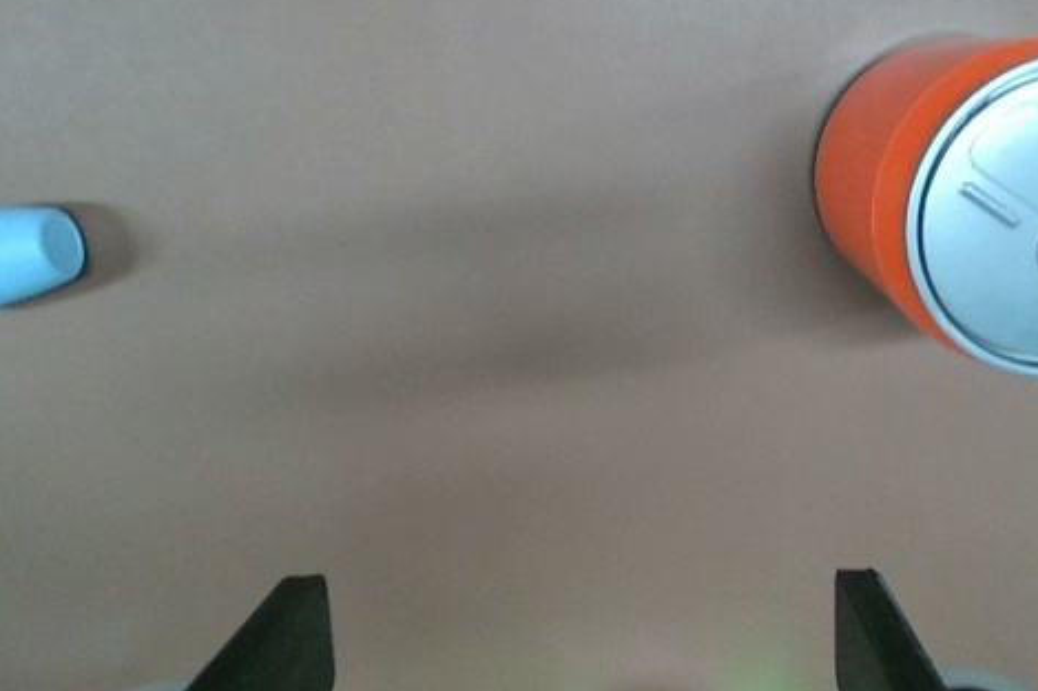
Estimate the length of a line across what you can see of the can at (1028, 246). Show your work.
Actual span: about 16.9 cm
Endpoints: (1028, 38), (1028, 373)
Span in the image = 373 - 38 = 335 px
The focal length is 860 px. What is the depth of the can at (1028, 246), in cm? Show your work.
Distance = focal length * actual span / span in the image = 860 * 16.9 / 335 = 43.4 cm
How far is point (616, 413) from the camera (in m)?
0.668
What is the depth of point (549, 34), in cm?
59.9
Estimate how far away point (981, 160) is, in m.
0.417
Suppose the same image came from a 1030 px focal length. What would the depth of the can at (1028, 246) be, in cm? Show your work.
Distance = focal length * actual span / span in the image = 1030 * 16.9 / 335 = 52.0 cm
